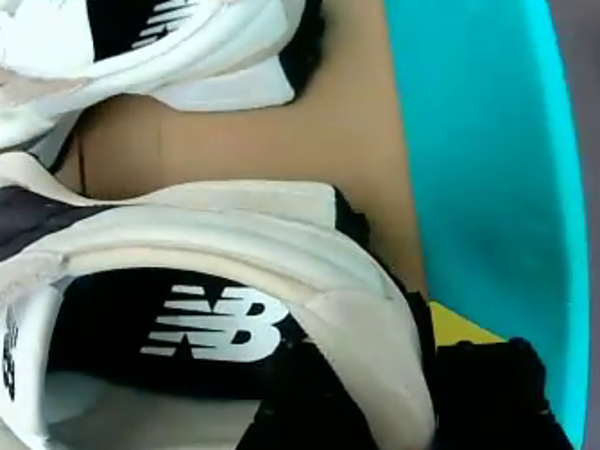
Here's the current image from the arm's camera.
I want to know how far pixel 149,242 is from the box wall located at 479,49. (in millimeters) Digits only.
115
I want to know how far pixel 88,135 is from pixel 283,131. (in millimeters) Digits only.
132
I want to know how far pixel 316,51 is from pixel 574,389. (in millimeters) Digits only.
206
